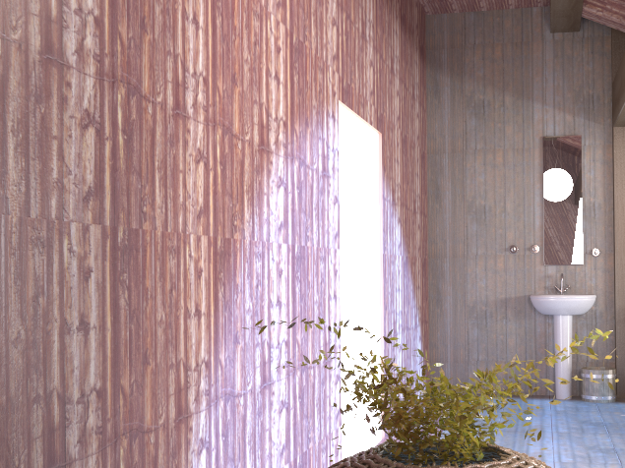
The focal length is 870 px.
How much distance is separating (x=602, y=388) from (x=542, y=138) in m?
2.35

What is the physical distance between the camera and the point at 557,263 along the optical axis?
7960mm

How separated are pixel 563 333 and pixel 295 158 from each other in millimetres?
4413

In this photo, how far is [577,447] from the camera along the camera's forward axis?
5.56 m

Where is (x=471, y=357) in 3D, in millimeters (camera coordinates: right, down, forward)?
(1508, 1168, 8155)

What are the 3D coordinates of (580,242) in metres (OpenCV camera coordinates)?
(2.46, 0.08, 7.91)

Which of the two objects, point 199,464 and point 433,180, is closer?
point 199,464

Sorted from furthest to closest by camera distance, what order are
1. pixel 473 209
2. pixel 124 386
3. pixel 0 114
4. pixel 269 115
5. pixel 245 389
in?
pixel 473 209
pixel 269 115
pixel 245 389
pixel 124 386
pixel 0 114

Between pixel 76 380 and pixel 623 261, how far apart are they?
21.3 ft

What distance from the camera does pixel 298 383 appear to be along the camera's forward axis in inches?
163

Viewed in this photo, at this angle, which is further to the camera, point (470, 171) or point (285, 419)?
point (470, 171)

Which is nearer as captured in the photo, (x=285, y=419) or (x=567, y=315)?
(x=285, y=419)

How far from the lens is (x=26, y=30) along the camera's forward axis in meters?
2.08

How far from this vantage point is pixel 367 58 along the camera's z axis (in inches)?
228

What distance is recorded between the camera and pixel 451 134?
27.2 feet

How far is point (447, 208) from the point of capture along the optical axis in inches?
326

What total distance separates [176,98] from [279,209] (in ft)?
3.64

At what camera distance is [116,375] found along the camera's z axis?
2.45 m

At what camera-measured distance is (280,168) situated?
393 cm

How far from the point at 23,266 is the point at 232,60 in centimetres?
158

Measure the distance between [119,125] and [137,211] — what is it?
259 millimetres

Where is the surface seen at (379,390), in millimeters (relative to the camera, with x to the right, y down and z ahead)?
(153, 360, 1985)

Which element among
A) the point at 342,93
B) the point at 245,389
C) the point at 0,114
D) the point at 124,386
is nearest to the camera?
the point at 0,114
